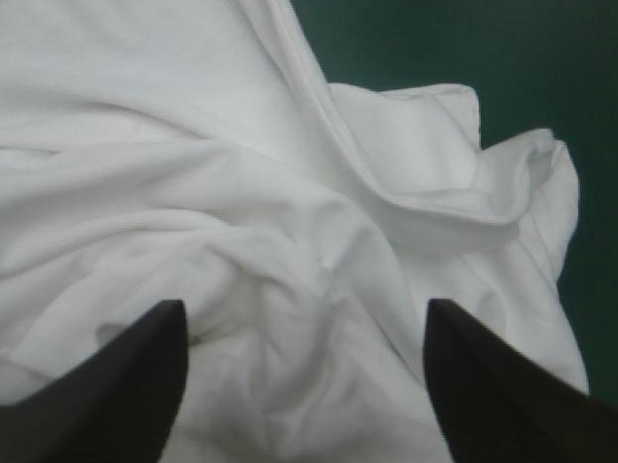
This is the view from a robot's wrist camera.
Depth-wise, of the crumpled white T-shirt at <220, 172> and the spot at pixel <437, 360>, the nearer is the spot at pixel <437, 360>.
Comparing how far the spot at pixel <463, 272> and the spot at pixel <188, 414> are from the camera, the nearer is the spot at pixel <188, 414>.
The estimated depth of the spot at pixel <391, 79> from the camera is 18.8 cm.
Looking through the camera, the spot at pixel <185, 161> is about 16.1 cm away.
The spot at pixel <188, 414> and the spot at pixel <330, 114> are 10.8 cm apart.
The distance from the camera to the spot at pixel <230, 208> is 16.9 cm.
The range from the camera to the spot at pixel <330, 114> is 17.2 cm.
